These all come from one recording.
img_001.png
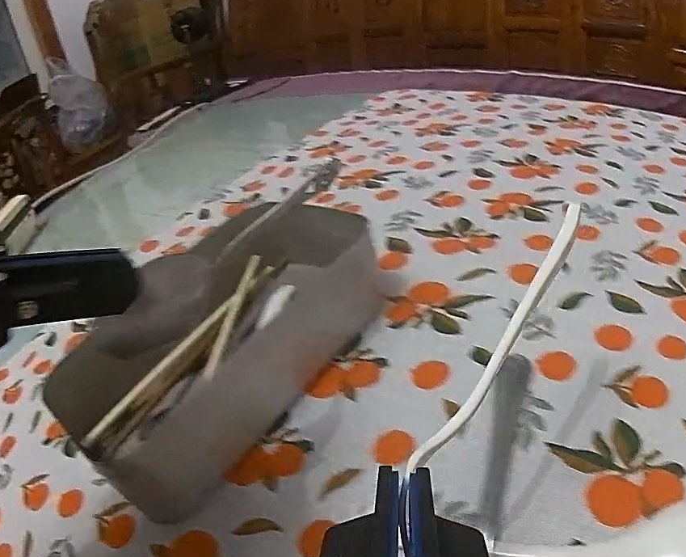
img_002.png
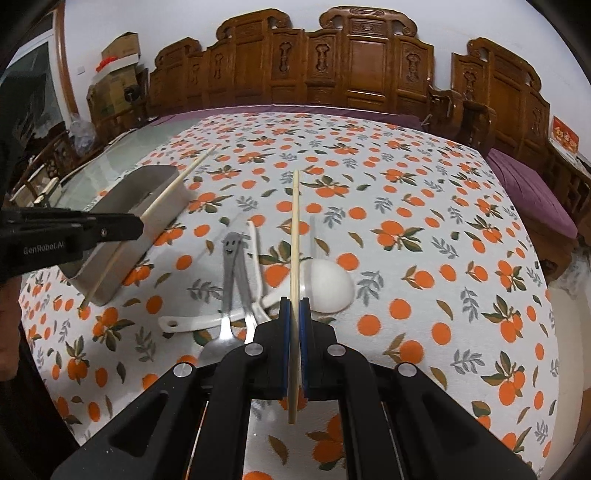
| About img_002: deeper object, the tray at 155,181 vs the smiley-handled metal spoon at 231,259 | tray |
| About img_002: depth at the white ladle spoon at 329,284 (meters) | 0.177 |
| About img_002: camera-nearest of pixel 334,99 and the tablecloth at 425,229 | tablecloth at 425,229 |
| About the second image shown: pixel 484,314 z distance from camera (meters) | 0.158 |
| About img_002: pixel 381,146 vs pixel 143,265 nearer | pixel 143,265 |
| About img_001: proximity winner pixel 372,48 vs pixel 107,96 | pixel 372,48 |
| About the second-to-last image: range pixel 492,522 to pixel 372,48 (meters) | 1.564 |
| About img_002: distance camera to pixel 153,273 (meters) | 0.216 |
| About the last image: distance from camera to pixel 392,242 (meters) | 0.228 |
